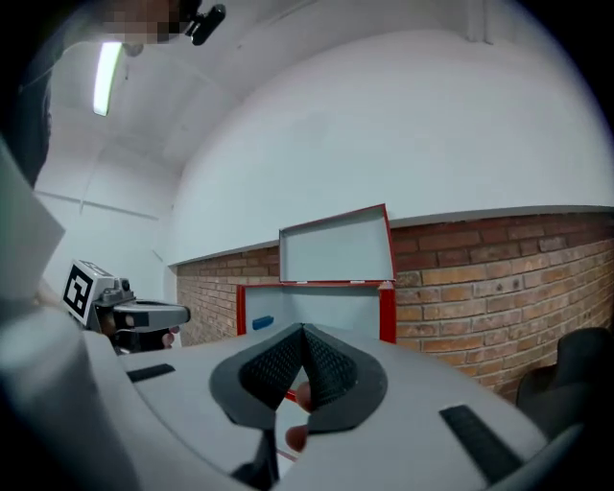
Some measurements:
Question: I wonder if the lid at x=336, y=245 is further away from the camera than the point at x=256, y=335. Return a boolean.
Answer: true

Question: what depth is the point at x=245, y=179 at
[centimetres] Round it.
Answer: around 75 centimetres

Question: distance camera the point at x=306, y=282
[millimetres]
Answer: around 435 millimetres

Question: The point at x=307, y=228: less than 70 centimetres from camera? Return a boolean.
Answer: true

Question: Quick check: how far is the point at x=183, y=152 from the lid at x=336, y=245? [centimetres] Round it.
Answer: around 276 centimetres

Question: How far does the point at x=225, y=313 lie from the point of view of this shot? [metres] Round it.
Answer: around 0.91 metres

